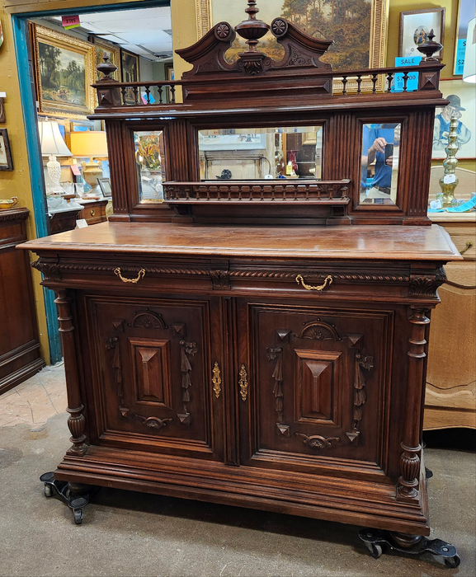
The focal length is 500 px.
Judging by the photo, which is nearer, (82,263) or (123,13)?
(82,263)

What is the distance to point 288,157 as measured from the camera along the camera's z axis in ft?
7.43

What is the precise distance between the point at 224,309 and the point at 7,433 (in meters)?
1.65

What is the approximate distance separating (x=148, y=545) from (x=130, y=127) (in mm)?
1819

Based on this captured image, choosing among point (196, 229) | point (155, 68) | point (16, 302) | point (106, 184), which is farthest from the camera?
point (155, 68)

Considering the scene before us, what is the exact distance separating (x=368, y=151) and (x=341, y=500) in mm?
1434

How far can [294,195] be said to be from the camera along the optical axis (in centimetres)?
222

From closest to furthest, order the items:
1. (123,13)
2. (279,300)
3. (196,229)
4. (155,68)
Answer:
(279,300) < (196,229) < (123,13) < (155,68)

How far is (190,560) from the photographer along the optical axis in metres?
1.87

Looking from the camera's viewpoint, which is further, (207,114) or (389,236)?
(207,114)

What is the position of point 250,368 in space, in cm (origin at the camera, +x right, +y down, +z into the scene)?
(5, 31, 195)

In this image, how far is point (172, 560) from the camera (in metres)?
1.87

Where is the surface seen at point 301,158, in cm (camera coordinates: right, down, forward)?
(28, -58, 226)

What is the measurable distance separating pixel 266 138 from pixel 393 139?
0.55m

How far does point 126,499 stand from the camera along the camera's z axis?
223 cm

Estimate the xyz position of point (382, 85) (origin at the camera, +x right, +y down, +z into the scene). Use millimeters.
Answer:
(736, -1037, 2574)

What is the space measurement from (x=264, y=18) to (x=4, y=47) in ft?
5.53

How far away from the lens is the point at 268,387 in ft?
6.43

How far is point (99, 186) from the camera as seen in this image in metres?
5.92

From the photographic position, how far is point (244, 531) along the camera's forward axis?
2.02m

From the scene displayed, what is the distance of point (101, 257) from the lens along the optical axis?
1921mm

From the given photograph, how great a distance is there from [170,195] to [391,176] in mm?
996

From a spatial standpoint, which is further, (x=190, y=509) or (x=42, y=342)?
(x=42, y=342)
